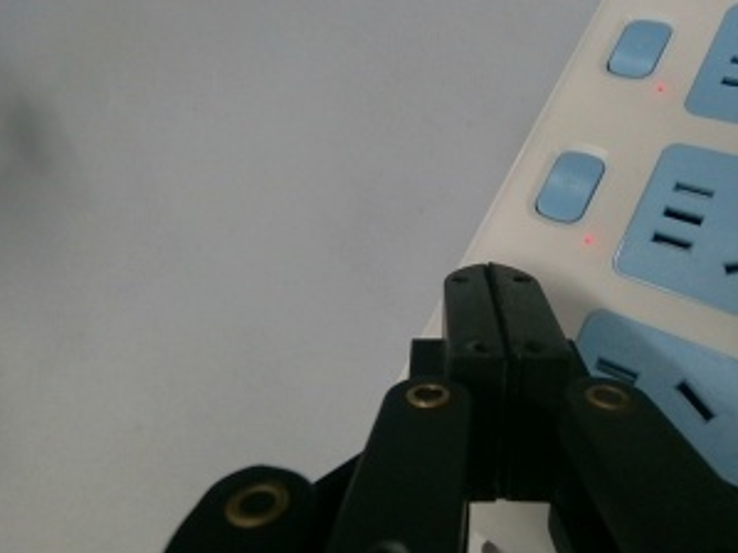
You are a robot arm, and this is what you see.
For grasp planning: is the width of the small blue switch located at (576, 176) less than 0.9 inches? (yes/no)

yes

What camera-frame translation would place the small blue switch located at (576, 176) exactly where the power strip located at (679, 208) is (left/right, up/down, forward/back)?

right: 0.7 inches, down: 0.3 inches, back: 0.4 inches

